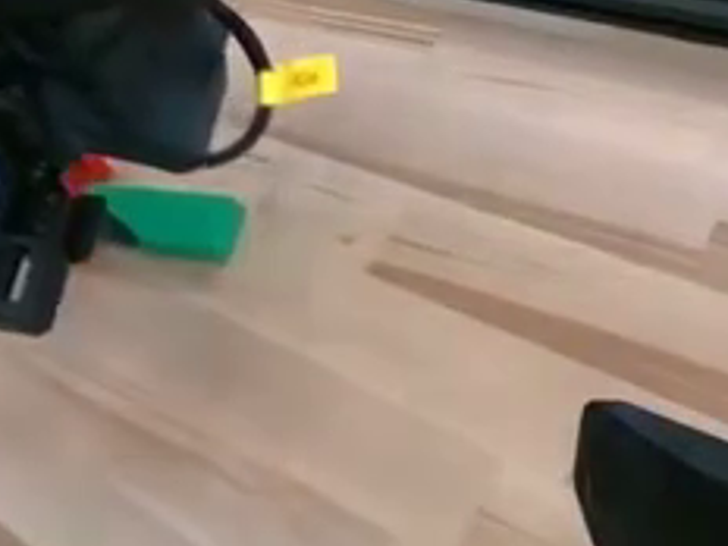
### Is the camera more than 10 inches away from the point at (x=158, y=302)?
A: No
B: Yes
B

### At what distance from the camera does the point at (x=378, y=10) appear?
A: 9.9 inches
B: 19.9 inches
B

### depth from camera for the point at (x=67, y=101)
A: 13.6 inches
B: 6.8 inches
A

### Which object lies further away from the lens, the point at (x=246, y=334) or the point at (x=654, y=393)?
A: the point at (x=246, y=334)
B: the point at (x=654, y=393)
A

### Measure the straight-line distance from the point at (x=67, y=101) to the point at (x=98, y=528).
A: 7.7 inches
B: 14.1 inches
A

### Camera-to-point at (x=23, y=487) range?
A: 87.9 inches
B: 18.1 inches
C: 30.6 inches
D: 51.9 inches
B

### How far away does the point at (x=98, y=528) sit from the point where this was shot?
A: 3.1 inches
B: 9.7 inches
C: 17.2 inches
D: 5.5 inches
C

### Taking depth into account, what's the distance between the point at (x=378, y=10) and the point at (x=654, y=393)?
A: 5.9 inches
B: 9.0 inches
B

